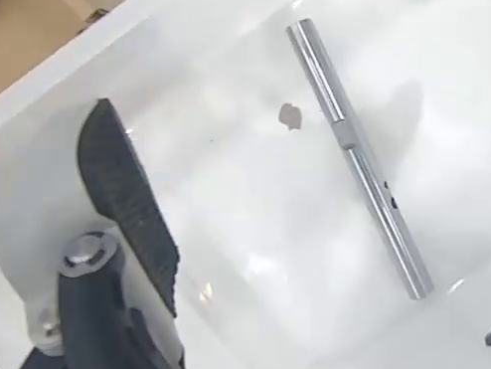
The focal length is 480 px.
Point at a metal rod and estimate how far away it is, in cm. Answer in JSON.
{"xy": [358, 160], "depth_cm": 24.2}
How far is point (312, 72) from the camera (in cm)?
24.1
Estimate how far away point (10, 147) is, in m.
0.16
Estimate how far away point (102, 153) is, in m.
0.11
